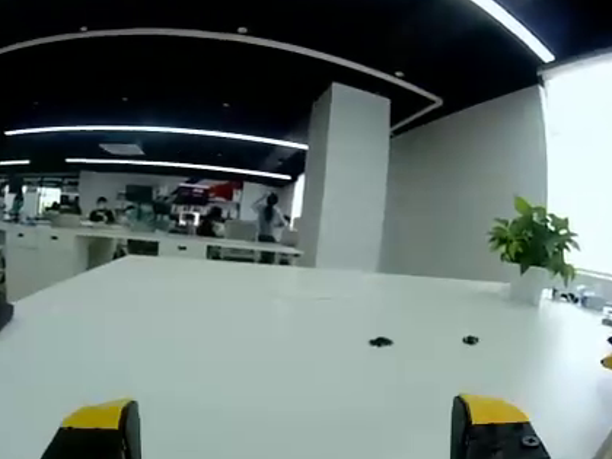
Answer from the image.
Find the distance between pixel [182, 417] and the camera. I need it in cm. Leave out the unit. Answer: 17.5
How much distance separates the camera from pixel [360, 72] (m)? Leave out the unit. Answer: 2.999
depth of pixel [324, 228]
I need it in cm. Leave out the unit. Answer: 322.9
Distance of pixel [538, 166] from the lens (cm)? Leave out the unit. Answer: 209.0
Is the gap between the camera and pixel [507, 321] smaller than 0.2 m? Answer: No.
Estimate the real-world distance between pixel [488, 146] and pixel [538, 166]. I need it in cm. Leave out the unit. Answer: 67.0
